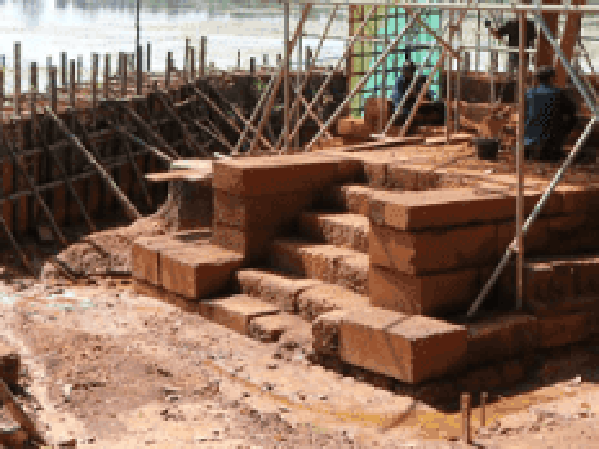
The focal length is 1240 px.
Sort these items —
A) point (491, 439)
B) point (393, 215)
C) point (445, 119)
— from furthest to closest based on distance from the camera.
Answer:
1. point (445, 119)
2. point (393, 215)
3. point (491, 439)

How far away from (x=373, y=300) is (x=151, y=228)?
13.5 ft

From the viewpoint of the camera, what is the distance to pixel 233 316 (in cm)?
1092

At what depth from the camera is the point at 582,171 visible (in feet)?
36.2

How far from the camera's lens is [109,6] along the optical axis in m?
77.9

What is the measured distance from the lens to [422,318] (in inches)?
370

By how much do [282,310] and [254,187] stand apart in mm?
1233

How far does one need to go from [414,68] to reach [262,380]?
743cm

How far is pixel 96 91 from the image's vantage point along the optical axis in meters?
17.5

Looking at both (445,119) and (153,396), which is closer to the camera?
(153,396)

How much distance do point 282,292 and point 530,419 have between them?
10.3 ft

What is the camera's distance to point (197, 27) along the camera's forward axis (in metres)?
56.5

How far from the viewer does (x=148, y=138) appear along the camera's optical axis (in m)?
17.9

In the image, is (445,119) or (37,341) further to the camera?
(445,119)

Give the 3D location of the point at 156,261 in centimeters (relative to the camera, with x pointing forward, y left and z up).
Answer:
(1203, 131, -34)

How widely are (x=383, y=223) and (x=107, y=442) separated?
2.72 metres

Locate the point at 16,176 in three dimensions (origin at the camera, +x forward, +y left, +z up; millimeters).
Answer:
(15114, 3223, 576)

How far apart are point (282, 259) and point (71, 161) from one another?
5.65 m

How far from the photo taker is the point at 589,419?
8.16 meters

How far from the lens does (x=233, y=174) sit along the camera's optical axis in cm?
1140

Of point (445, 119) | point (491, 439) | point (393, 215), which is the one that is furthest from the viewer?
point (445, 119)

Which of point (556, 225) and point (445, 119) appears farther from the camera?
point (445, 119)

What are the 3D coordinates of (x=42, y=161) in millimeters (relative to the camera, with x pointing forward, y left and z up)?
(15634, 3042, 783)
